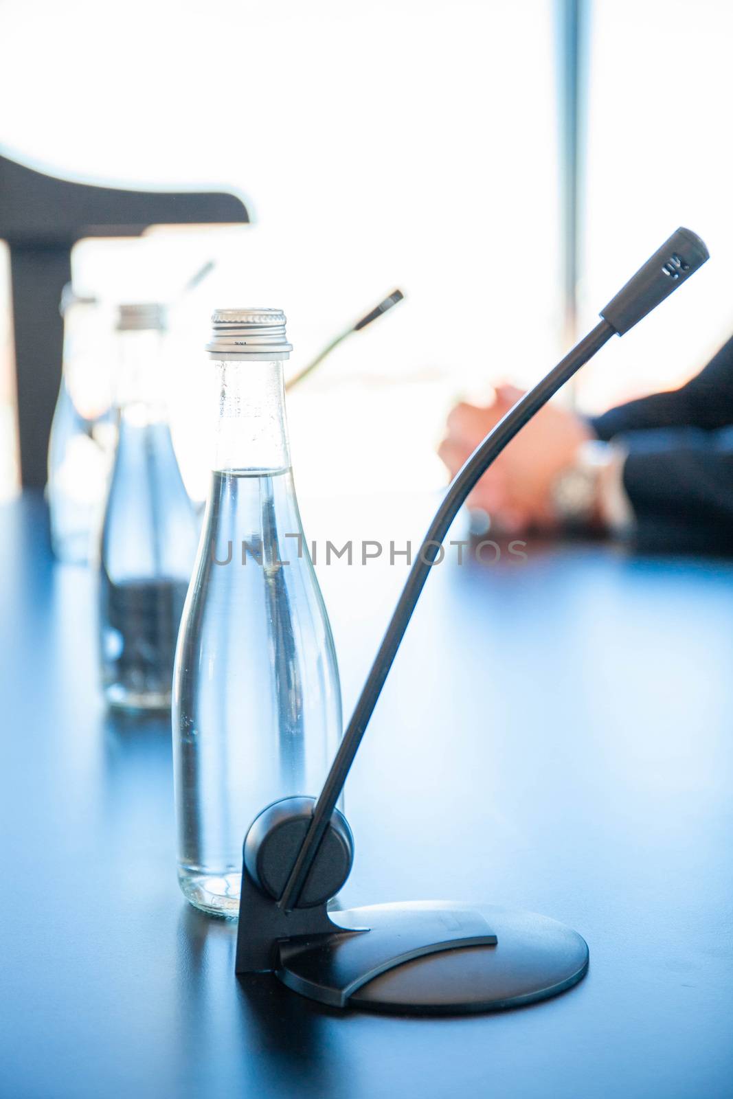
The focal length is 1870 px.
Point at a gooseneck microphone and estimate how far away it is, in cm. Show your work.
Position in the image: (324, 839)
Opposite edges: (346, 1003), (681, 229)
Apparent size = sqrt((681 - 346)^2 + (1003 - 229)^2) = 843 px
Actual size: about 28.2 cm
Depth = focal length * actual size / apparent size = 1870 * 28.2 / 843 = 62.6 cm
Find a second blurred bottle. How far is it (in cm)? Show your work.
Position in the image: (143, 525)
Opposite edges: (139, 707), (146, 305)
Apparent size = sqrt((146 - 139)^2 + (707 - 305)^2) = 402 px
Actual size: about 21.2 cm
Depth = focal length * actual size / apparent size = 1870 * 21.2 / 402 = 98.6 cm
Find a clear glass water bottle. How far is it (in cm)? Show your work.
Position in the image: (247, 626)
Opposite edges: (234, 915), (260, 309)
Apparent size = sqrt((260 - 234)^2 + (915 - 309)^2) = 607 px
Actual size: about 22.0 cm
Depth = focal length * actual size / apparent size = 1870 * 22.0 / 607 = 67.8 cm
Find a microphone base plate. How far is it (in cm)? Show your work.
Position in the image: (434, 959)
Opposite edges: (274, 967), (586, 956)
Apparent size = sqrt((586 - 274)^2 + (967 - 956)^2) = 312 px
Actual size: about 10.4 cm
Depth = focal length * actual size / apparent size = 1870 * 10.4 / 312 = 62.3 cm
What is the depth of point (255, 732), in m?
0.673
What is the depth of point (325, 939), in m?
0.634
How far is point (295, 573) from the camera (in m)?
0.691
